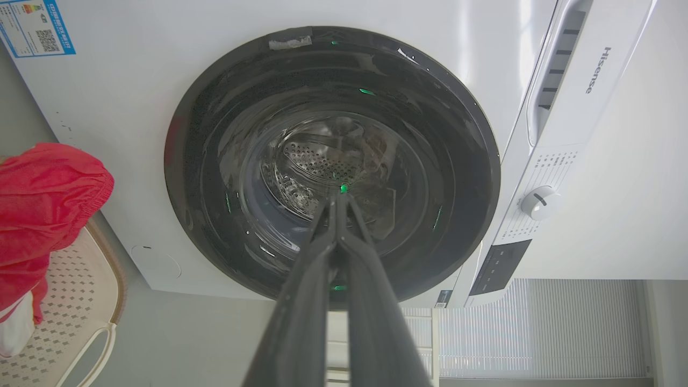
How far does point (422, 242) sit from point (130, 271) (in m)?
0.655

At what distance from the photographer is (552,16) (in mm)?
299

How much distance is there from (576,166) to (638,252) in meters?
0.364

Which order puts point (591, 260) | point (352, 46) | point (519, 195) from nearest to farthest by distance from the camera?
1. point (352, 46)
2. point (519, 195)
3. point (591, 260)

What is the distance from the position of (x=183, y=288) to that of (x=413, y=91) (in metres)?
0.648

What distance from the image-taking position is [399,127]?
1.201 ft

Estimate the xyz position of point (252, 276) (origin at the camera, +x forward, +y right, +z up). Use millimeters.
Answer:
(502, -173, -174)

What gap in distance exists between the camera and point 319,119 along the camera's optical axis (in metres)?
0.386

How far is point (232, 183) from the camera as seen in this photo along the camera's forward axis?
43.0 cm

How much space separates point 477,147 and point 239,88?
1.042ft

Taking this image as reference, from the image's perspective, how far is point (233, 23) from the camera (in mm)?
323

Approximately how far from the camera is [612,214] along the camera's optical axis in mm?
500

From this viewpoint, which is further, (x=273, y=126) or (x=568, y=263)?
(x=568, y=263)

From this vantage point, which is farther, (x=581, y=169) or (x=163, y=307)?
(x=163, y=307)

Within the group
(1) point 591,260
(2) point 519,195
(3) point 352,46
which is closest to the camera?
(3) point 352,46

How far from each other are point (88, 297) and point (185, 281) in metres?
0.198

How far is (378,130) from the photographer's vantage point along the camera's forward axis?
384 mm

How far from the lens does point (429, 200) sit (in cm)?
42.0

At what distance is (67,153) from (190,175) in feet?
0.471

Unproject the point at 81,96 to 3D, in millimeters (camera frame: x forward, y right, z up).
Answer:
(390, -407, 137)

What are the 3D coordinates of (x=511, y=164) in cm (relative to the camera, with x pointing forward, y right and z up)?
(40.4, 25.8, 3.1)

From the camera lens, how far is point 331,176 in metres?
0.474

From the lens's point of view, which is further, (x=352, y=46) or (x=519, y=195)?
(x=519, y=195)
